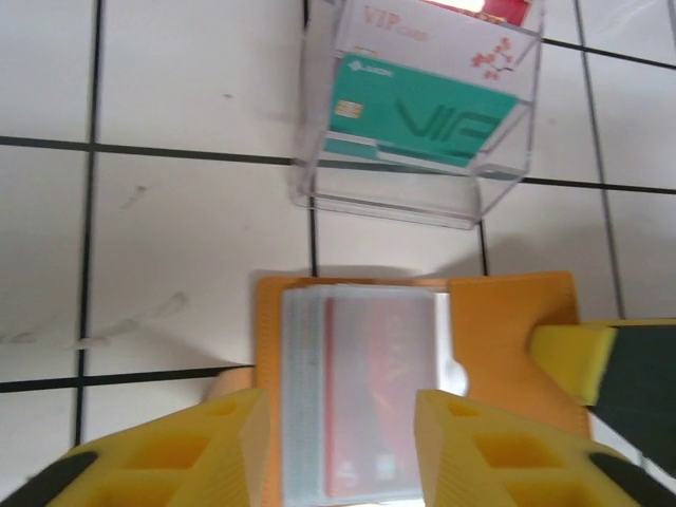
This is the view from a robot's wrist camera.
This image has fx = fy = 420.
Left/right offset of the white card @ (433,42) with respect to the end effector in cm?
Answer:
Right by 4.2 centimetres.
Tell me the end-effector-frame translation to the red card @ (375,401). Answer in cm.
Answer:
Right by 1.6 centimetres, down by 7.4 centimetres and forward by 7.4 centimetres.
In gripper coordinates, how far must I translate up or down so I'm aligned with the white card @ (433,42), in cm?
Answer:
Up by 7.5 centimetres.
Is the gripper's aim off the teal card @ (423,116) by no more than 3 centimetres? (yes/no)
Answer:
No.
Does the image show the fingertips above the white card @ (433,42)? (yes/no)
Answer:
No.
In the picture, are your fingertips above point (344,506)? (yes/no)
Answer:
Yes.
